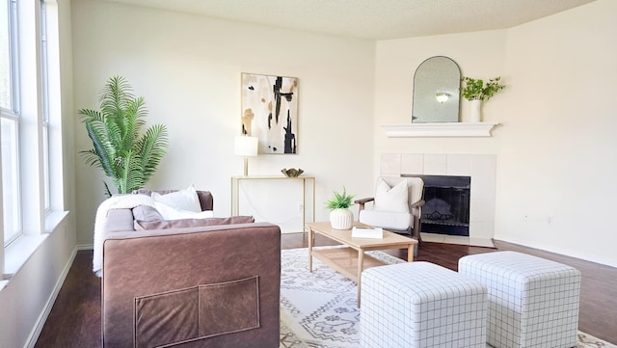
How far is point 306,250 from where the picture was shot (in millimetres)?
4484

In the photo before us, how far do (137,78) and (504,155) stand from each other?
498cm

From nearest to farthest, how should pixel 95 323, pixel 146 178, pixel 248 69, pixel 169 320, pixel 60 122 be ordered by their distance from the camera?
pixel 169 320, pixel 95 323, pixel 60 122, pixel 146 178, pixel 248 69

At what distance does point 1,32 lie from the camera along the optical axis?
7.50ft

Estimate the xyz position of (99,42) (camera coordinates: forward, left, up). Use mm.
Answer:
(4426, 2450, 1539)

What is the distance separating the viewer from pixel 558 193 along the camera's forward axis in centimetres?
462

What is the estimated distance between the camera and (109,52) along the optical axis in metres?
4.47

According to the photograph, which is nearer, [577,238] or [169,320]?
[169,320]

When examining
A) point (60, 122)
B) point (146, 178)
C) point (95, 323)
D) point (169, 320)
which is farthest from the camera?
point (146, 178)

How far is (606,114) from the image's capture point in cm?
417

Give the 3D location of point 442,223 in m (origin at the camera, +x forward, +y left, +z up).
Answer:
(5.63, -1.99, -0.73)

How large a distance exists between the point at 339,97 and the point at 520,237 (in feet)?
10.4

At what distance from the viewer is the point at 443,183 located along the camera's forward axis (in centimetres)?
559

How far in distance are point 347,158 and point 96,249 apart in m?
3.98

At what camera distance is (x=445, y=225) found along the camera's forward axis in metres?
5.60

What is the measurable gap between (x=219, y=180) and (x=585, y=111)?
4.54 meters

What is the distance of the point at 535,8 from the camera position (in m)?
4.50

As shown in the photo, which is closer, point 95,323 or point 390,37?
point 95,323

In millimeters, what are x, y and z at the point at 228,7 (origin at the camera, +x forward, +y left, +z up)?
(4582, 978, 2027)

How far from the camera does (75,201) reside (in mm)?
4363

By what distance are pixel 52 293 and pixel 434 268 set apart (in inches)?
111

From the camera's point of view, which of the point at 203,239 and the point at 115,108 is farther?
the point at 115,108

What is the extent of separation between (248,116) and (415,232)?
2.68 m
